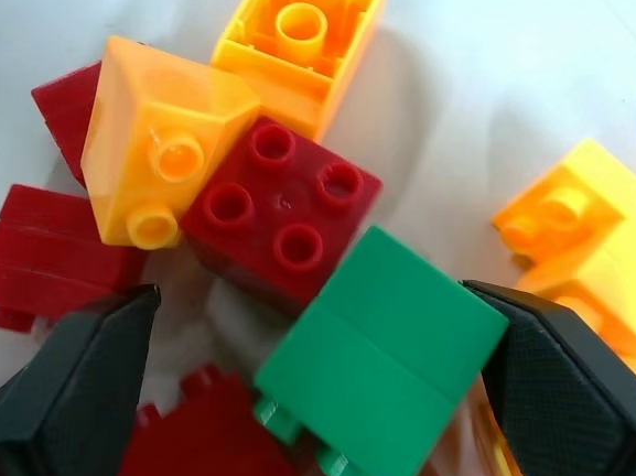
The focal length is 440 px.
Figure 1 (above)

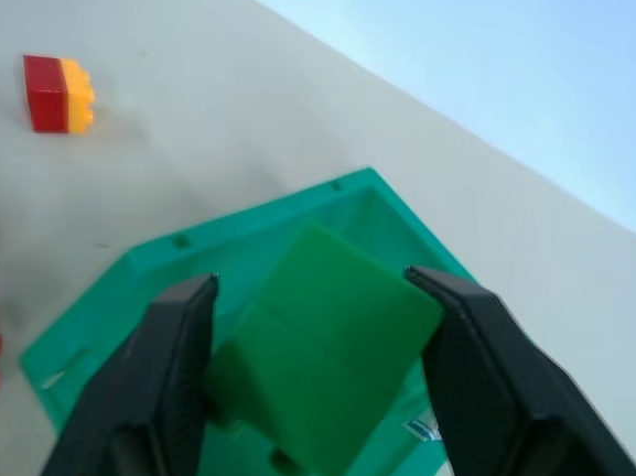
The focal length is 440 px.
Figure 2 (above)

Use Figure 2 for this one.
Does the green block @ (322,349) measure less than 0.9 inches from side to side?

no

